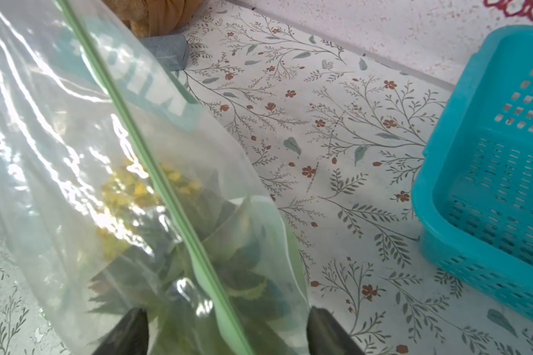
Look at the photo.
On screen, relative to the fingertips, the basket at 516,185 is higher.
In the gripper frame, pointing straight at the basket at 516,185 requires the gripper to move down.
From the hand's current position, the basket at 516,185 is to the right.
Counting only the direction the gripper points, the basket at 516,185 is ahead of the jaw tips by 7.9 inches.
